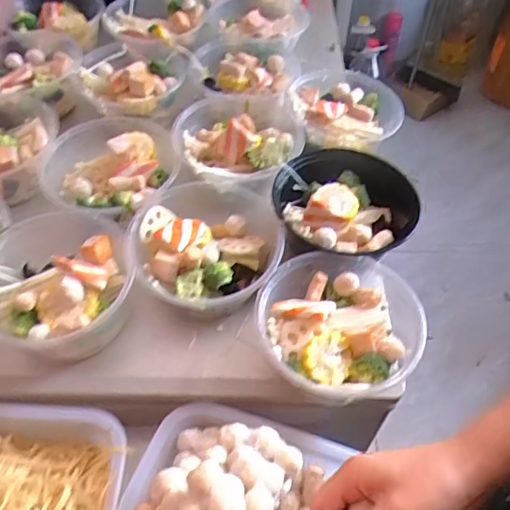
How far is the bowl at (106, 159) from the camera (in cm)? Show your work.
Edges: (39, 166), (179, 166)
Actual size ≈ 17.4 cm
Apparent size = 179 - 39 = 140 px
Focal length ≈ 510 px
Distance = focal length · actual size / apparent size = 510 · 17.4 / 140 = 63.4 cm
